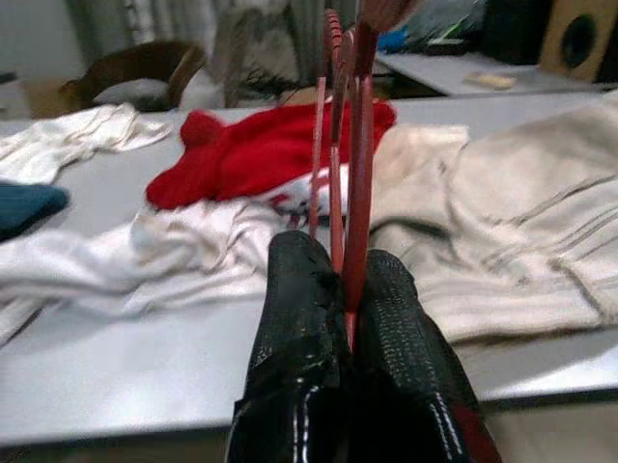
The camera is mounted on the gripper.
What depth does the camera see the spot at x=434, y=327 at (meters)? It's roughly 0.065 m from the lens.
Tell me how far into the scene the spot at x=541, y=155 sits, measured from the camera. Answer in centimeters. About 40.7 cm.
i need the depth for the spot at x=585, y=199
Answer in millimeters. It's about 331 mm away.
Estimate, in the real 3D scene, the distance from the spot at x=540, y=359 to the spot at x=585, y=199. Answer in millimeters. 176 mm or so.
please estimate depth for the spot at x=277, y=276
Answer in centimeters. I'd estimate 7.3 cm.
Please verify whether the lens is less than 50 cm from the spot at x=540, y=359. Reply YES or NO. YES
